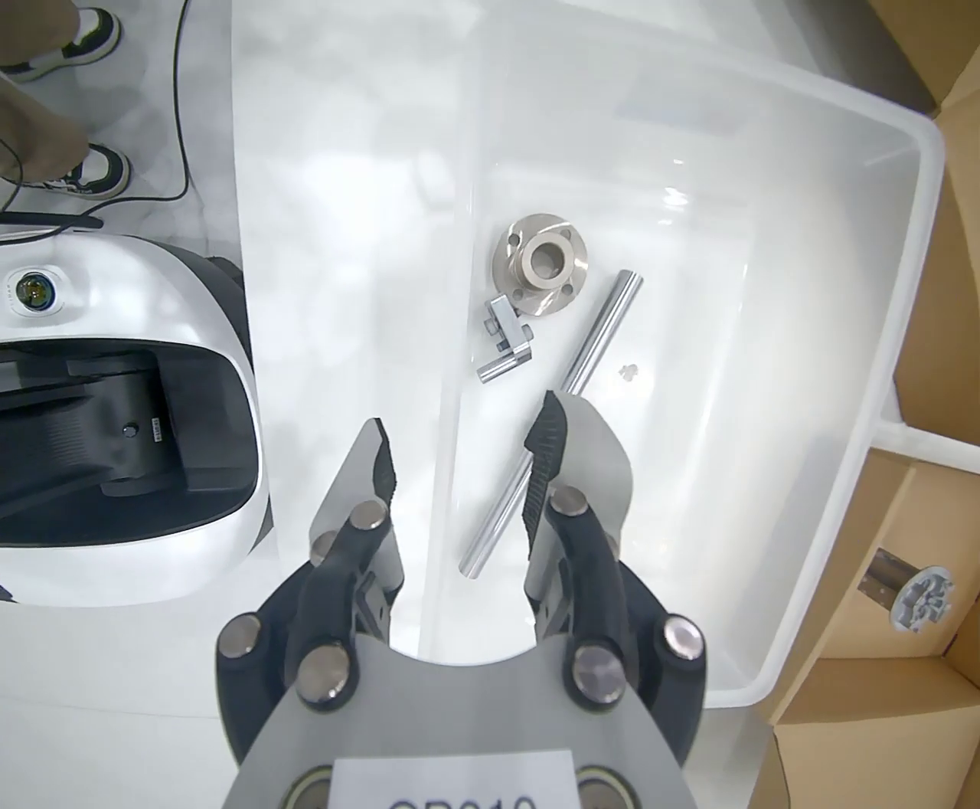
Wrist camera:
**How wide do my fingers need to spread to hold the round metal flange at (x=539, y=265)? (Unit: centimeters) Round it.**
5 centimeters

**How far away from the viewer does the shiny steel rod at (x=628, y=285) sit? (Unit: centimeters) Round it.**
22 centimeters

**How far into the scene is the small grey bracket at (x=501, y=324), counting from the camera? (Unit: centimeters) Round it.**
22 centimeters

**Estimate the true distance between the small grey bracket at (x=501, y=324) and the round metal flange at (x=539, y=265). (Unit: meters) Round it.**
0.04 meters

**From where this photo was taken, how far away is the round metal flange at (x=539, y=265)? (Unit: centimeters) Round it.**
21 centimeters

